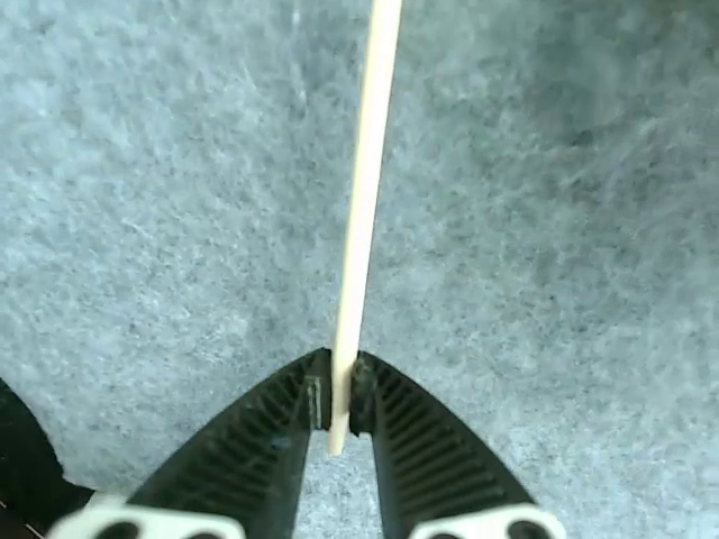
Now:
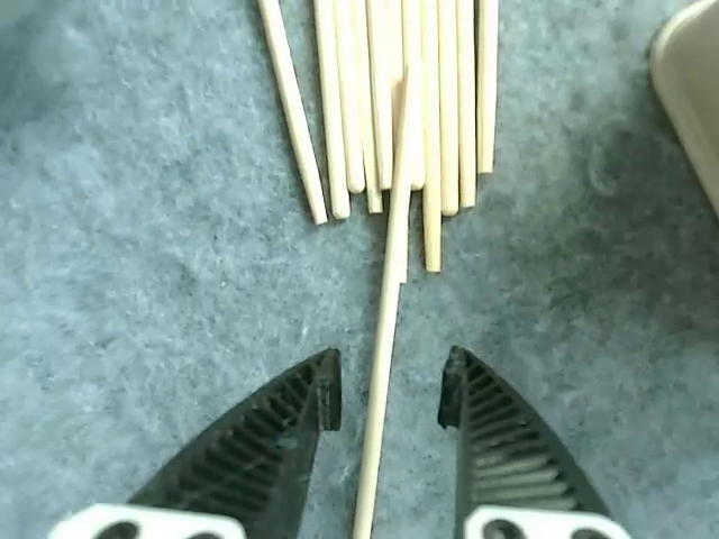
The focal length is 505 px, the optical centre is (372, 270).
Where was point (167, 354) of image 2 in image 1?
[123, 43]
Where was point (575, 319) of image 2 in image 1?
[680, 13]
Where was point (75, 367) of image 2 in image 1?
[16, 59]
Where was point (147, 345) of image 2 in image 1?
[96, 30]
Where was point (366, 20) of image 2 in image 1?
out of view
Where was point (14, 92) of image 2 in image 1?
out of view
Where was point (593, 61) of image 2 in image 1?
out of view
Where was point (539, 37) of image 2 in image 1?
out of view
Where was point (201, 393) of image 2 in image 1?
[172, 99]
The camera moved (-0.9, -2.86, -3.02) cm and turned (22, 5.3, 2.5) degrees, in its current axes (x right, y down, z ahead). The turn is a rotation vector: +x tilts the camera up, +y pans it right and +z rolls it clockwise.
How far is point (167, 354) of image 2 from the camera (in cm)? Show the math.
Match in image 1: (123, 43)
Lens distortion: small
Corrected for the turn = (123, 43) rotated by (-22, -5.3, -2.5) degrees = (81, 256)
Shift in y = 256 − 354 = -98 px
Pixels from centre = 256 − 270 = -14 px
Depth = (focal length × move down − pixels from centre × move ahead) ÷ shift = (505 × (-2.86) − (-14) × (-3.02)) ÷ (-98) = (-1444.3 − 42.28) ÷ (-98) = -1486.58 ÷ (-98) = 15.2 cm
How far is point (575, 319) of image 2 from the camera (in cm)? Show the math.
Match in image 1: (680, 13)
Lens distortion: small
Corrected for the turn = (680, 13) rotated by (-22, -5.3, -2.5) degrees = (585, 222)
Shift in y = 222 − 319 = -97 px
Pixels from centre = 222 − 270 = -48 px
Depth = (focal length × move down − pixels from centre × move ahead) ÷ shift = (505 × (-2.86) − (-48) × (-3.02)) ÷ (-97) = (-1444.3 − 144.96) ÷ (-97) = -1589.26 ÷ (-97) = 16.4 cm
